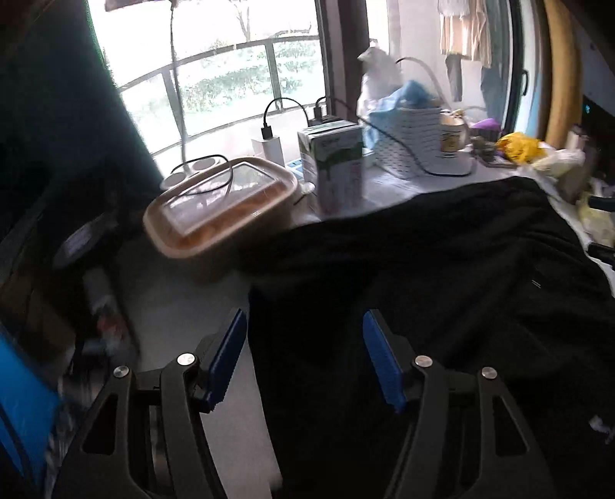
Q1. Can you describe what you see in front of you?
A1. I see black fabric spread over a light surface, with a lidded container, a carton, cables, a white basket and plastic bags behind it near a bright window, and my gripper fingers with blue pads in the foreground.

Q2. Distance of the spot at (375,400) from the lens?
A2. 5 inches

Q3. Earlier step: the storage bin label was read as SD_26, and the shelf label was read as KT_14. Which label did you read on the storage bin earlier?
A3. The storage bin label I read was SD_26.

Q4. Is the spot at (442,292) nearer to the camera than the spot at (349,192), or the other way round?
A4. The spot at (442,292)

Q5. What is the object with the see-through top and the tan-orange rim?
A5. A lidded plastic container

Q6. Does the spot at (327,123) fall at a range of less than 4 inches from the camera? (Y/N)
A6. N

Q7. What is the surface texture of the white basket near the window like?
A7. The white basket has a woven-looking surface with rows of small gaps.

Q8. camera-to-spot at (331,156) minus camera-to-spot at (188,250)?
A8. 2 inches

